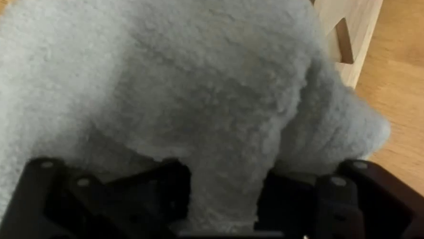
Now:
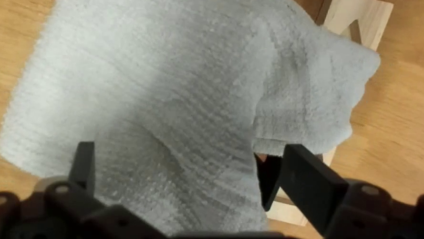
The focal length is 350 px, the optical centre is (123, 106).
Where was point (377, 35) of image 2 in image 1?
[367, 34]
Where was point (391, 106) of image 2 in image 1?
[384, 111]
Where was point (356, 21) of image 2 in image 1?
[343, 20]
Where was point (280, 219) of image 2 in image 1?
out of view
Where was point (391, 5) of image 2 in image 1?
out of view
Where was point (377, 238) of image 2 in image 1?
on the gripper
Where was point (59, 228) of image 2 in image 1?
on the gripper
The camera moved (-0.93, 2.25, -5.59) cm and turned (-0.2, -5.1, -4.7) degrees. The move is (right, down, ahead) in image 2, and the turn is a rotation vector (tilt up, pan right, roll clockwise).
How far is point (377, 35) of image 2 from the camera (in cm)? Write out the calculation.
Match in image 1: (367, 34)
Lens distortion: small
Corrected for the turn = (367, 34) rotated by (0.2, 5.1, 4.7) degrees = (422, 51)
Disparity in x = 422 - 377 = 45 px
Pixels from centre = 422 - 123 = 299 px
Depth = (focal length * move right - pixels from centre * move ahead) / disparity = (350 * (-0.93) - 299 * (-5.59)) / 45 = (-325.5 - (-1671.41)) / 45 = 1345.91 / 45 = 29.9 cm
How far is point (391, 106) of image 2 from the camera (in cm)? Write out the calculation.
Match in image 1: (384, 111)
Lens distortion: small
Corrected for the turn = (384, 111) rotated by (0.2, 5.1, 4.7) degrees = (435, 134)
Disparity in x = 435 - 391 = 44 px
Pixels from centre = 435 - 123 = 312 px
Depth = (focal length * move right - pixels from centre * move ahead) / disparity = (350 * (-0.93) - 312 * (-5.59)) / 44 = (-325.5 - (-1744.08)) / 44 = 1418.58 / 44 = 32.2 cm
